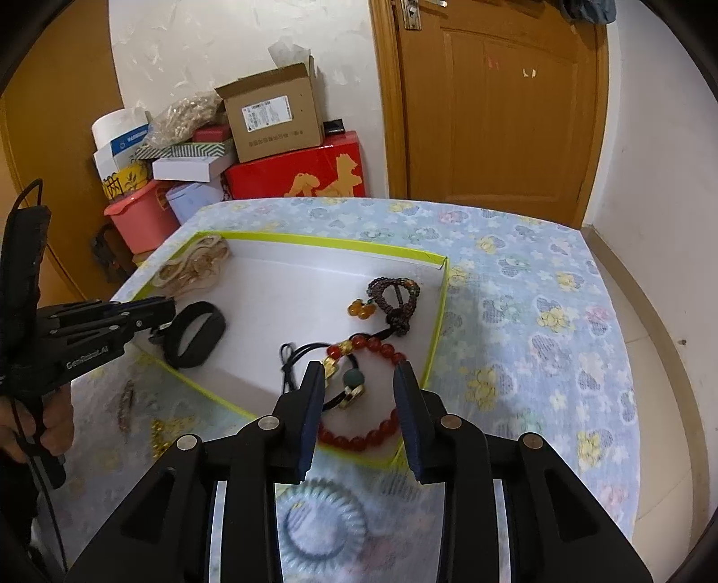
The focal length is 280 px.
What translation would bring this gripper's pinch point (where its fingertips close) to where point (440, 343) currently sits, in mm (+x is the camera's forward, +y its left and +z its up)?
(55, -57, 7)

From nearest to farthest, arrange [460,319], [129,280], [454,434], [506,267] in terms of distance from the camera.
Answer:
1. [454,434]
2. [460,319]
3. [506,267]
4. [129,280]

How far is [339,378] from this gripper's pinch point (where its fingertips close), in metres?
0.045

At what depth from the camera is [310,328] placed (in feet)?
0.671

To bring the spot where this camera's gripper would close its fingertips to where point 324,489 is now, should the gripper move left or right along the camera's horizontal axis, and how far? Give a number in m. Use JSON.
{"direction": "left", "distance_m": 0.019}

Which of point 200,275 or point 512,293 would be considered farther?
point 200,275

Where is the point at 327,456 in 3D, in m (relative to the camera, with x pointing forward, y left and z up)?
(0.140, 0.017, -0.089)

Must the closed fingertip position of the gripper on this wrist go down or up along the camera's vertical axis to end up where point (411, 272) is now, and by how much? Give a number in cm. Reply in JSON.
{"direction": "up", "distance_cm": 5.9}

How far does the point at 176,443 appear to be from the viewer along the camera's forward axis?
0.198 feet

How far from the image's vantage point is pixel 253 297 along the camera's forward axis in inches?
9.33

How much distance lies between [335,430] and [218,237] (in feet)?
0.755

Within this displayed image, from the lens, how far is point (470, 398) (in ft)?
0.502

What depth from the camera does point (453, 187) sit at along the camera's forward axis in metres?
0.870

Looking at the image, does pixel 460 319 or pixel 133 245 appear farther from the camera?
pixel 133 245

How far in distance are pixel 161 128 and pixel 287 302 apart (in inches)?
27.82

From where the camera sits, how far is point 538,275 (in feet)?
0.705

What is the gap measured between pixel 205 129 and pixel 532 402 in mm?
855

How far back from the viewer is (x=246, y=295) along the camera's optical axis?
0.241m

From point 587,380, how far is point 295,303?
23.7cm

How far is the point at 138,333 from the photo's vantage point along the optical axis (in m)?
0.214

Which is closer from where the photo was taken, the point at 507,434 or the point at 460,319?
the point at 507,434

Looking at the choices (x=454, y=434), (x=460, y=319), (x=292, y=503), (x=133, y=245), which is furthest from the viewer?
(x=133, y=245)

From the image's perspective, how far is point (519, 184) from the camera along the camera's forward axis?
838 millimetres

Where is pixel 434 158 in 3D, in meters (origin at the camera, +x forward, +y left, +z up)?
(0.794, -0.252, 0.469)

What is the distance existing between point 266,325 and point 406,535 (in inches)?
7.01

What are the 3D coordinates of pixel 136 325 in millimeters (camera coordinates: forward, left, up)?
(153, 160, -18)

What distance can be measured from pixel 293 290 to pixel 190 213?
0.652 meters
